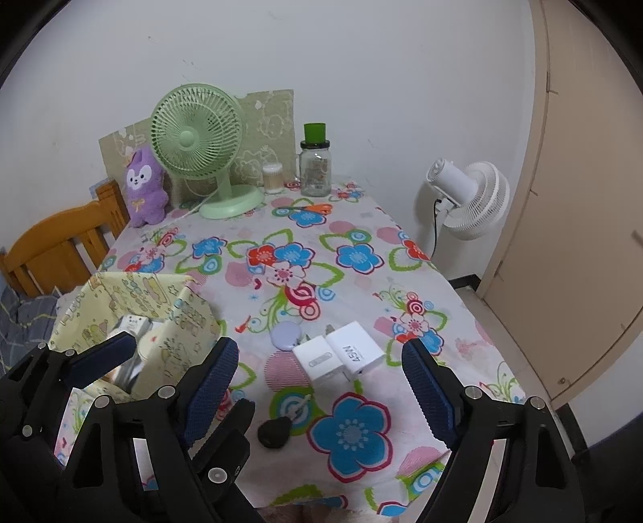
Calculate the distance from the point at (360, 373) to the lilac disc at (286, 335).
The distance of the point at (360, 373) from the lilac disc at (286, 335) is about 3.9 in.
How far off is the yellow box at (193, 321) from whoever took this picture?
From where the picture was taken, the yellow box at (193, 321) is about 9.3 in away.
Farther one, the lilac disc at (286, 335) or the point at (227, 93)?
Given the lilac disc at (286, 335) and the point at (227, 93), the farther one from the lens is the point at (227, 93).
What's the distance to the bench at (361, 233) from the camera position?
The bench at (361, 233) is at a depth of 18.7 in.
